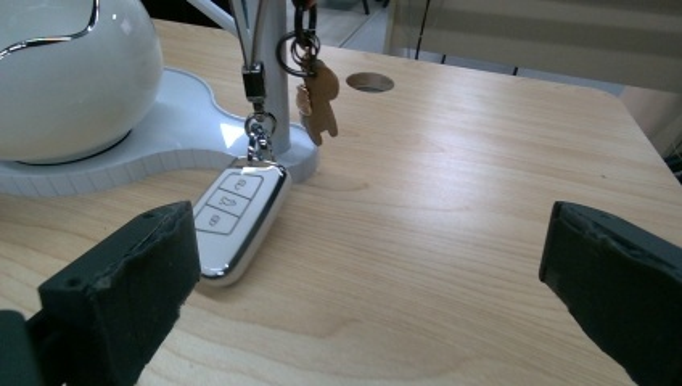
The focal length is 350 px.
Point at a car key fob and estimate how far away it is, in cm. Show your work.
Pixel: (237, 206)
Endpoints: (200, 199), (264, 236)
Span in the image = sqrt((264 - 200)**2 + (236 - 199)**2) = 74 px
Physical span ~ 3.8 cm
Depth = focal length * physical span / span in the image = 350 * 3.8 / 74 = 18.0 cm
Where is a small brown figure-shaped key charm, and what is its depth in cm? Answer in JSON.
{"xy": [320, 90], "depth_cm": 20.0}
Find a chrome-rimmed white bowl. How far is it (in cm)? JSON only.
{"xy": [81, 60], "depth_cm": 16.7}
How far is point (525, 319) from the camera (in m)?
0.164
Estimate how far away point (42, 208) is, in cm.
20.1
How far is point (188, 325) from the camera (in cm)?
15.2
